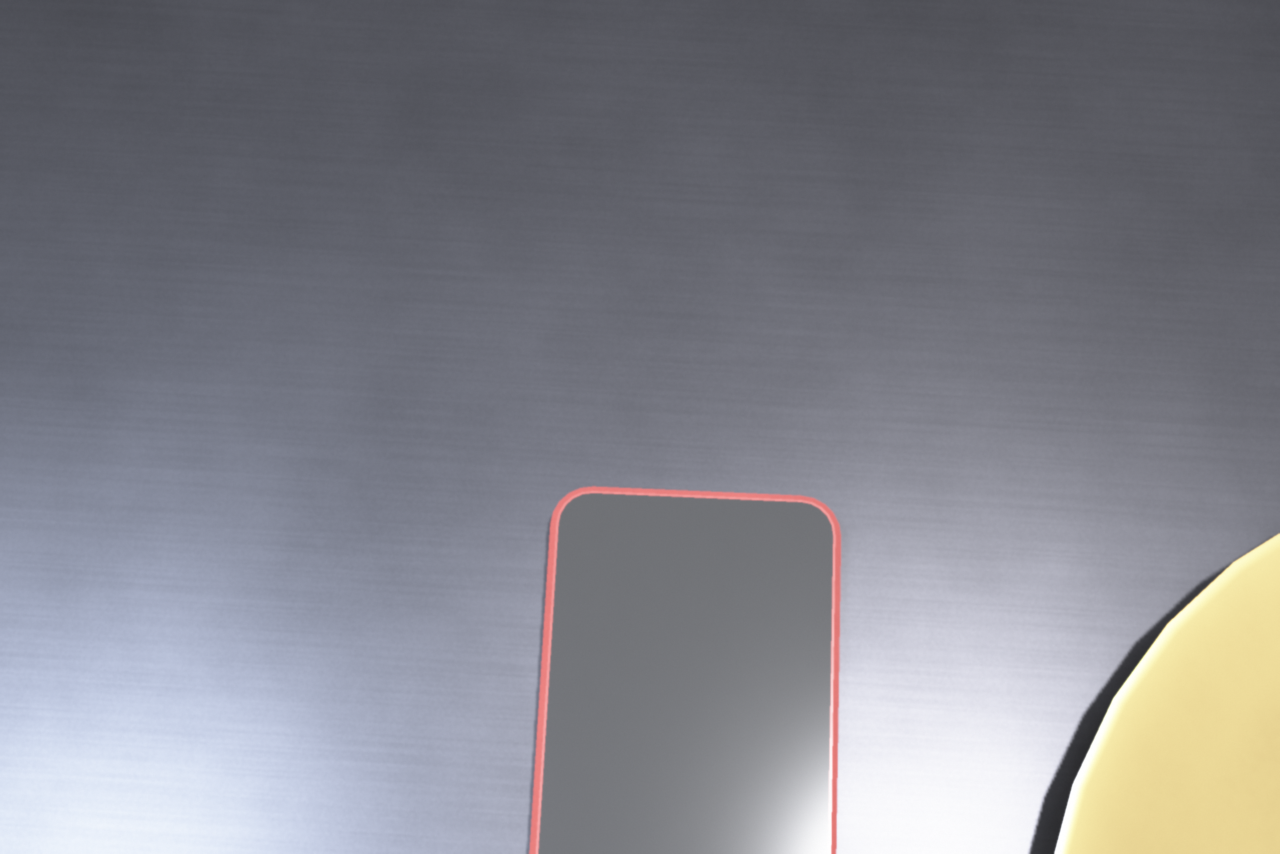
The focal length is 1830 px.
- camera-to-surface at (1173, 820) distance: 0.41 meters
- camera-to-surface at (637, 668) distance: 0.42 meters
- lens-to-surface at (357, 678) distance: 0.43 meters
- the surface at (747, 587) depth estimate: 0.43 meters
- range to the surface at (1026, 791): 0.42 meters
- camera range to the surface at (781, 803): 0.41 meters
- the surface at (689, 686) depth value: 0.42 meters
